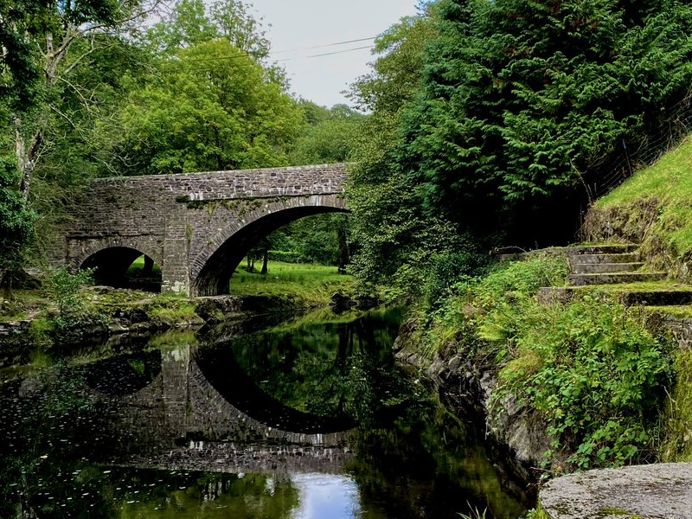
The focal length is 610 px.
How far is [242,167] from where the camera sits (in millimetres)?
29324

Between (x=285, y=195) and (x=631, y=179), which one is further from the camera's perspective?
(x=285, y=195)

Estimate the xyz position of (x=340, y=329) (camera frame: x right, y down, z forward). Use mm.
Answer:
(-202, 2544, 21950)

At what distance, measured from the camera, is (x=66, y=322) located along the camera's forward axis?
58.5ft

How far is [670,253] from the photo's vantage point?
24.8ft

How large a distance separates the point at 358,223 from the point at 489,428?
9602 millimetres

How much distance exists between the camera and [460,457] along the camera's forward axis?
22.3 ft

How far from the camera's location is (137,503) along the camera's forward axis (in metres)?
5.75

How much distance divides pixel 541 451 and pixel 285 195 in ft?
58.2

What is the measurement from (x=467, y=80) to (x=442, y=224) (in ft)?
10.6

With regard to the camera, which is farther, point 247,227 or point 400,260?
point 247,227

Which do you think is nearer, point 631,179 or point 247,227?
point 631,179

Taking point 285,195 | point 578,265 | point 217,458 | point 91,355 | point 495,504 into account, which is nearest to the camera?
point 495,504

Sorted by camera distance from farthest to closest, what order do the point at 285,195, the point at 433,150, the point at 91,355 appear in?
the point at 285,195 > the point at 91,355 > the point at 433,150

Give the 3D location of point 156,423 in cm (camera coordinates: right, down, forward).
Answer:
(-279, 242, 893)

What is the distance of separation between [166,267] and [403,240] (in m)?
12.3

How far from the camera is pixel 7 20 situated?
13.2m

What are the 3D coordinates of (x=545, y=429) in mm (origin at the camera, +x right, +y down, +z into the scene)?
(1927, 1644, 5852)

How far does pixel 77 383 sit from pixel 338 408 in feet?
17.3

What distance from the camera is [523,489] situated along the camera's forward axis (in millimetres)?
5615

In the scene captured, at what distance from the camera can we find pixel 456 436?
7658 millimetres

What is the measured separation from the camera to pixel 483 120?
11.9 meters

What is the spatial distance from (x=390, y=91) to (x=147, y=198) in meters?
10.3
